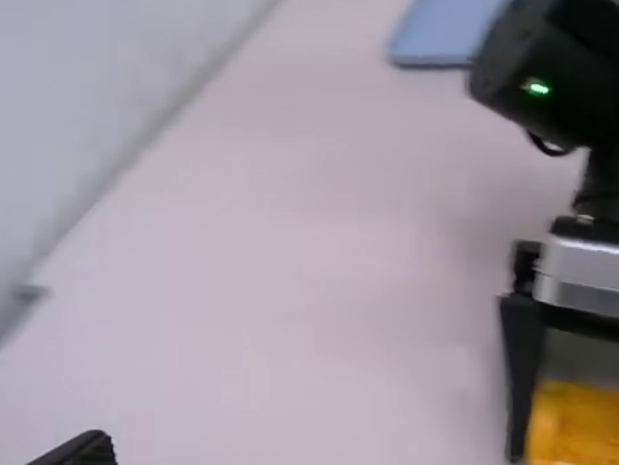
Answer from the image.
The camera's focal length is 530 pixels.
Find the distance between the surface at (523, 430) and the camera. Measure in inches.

The surface at (523, 430) sits about 9 inches away.

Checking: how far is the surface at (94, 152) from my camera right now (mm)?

541 millimeters, roughly.

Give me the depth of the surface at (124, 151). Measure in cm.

It's 54 centimeters away.

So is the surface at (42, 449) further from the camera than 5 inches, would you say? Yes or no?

Yes.

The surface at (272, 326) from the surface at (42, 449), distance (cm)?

Around 15 centimeters.

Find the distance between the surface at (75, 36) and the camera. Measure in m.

Roughly 0.51 meters from the viewpoint.

